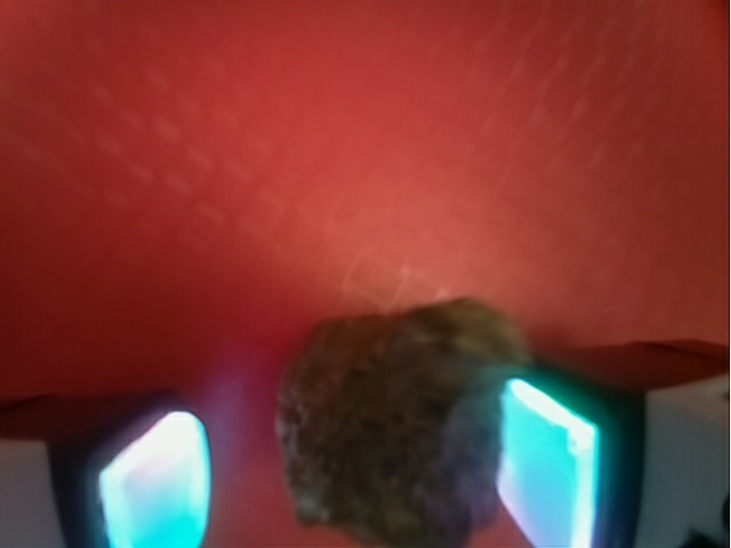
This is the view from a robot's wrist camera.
<question>Work out how far point 481,292 is from the camera's viewpoint.</question>
<answer>8.1 centimetres</answer>
<question>Work out how far point 47,236 is from the camera's viewpoint.</question>
<answer>7.3 centimetres</answer>
<question>Work out how far point 458,144 is from the camera's viewpoint.</question>
<answer>8.3 centimetres</answer>
